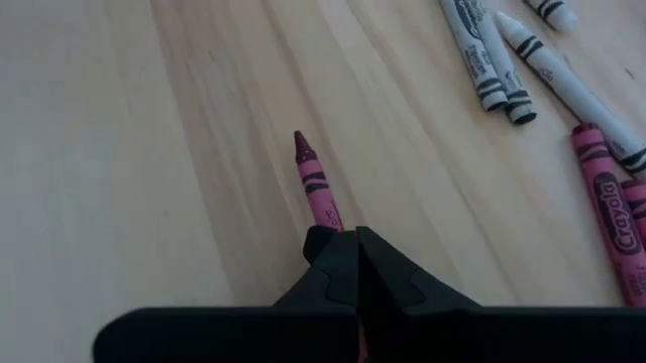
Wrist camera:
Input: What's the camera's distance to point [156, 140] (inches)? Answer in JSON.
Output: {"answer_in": 4.6}
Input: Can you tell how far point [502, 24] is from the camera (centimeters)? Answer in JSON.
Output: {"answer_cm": 12.8}
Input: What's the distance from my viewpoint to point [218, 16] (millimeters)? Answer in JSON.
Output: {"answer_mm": 133}
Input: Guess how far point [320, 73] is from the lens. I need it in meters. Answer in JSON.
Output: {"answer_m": 0.125}
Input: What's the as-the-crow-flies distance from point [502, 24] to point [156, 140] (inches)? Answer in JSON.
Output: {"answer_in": 5.4}
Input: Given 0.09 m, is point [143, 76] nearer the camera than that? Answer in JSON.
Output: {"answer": false}
